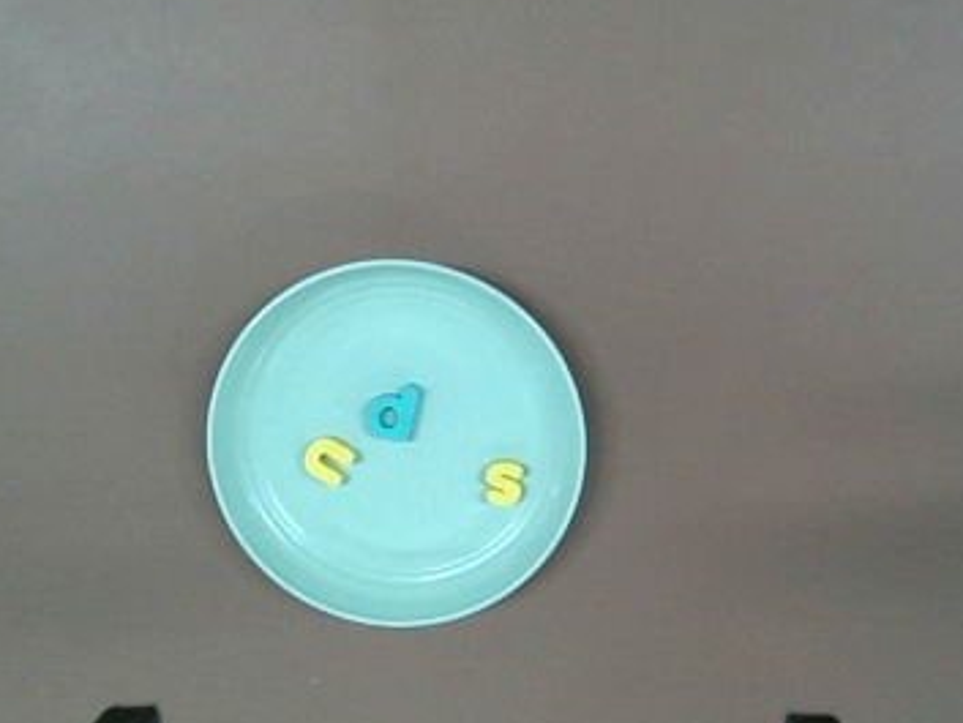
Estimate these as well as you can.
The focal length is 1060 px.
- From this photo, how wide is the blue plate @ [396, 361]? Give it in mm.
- The blue plate @ [396, 361]: about 199 millimeters.
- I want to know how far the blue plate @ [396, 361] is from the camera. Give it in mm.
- Roughly 566 millimeters from the viewpoint.
